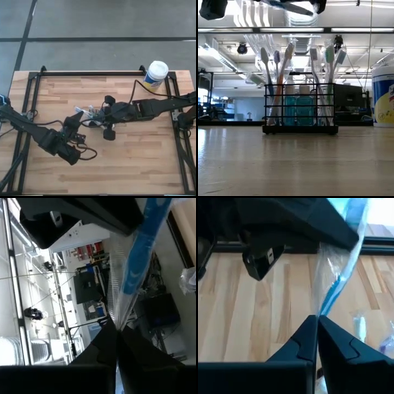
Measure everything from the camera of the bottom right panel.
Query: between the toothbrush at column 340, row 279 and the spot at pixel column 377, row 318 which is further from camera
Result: The spot at pixel column 377, row 318.
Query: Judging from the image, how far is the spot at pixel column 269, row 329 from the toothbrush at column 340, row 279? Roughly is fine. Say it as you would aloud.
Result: Eleven inches.
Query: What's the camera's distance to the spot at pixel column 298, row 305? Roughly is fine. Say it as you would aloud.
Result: Seventeen inches.
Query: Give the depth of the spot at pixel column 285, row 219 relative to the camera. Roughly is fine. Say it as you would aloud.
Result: Five inches.
